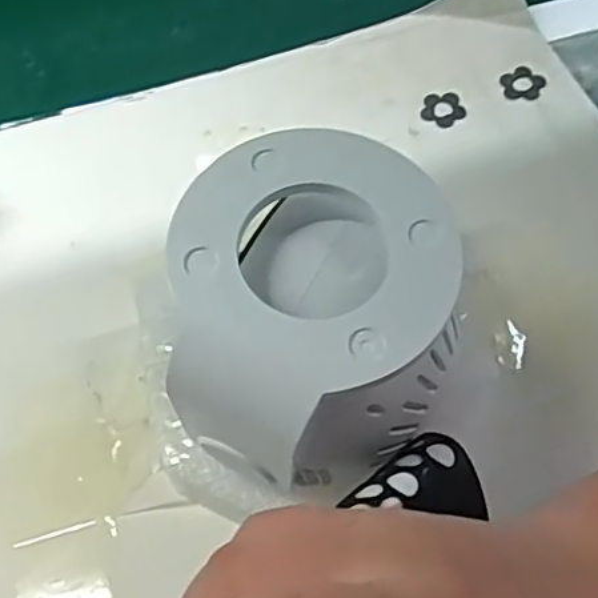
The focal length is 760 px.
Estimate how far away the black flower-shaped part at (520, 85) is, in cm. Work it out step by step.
Edge pixels: (499, 82), (547, 82)
Actual size ≈ 2.9 cm
Size in pixels = 547 − 499 = 48 px
Depth = focal length × actual size / size in pixels = 760 × 2.9 / 48 = 45.9 cm
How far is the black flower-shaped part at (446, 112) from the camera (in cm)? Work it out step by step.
Edge pixels: (420, 112), (467, 112)
Actual size ≈ 2.9 cm
Size in pixels = 467 − 420 = 47 px
Depth = focal length × actual size / size in pixels = 760 × 2.9 / 47 = 46.9 cm
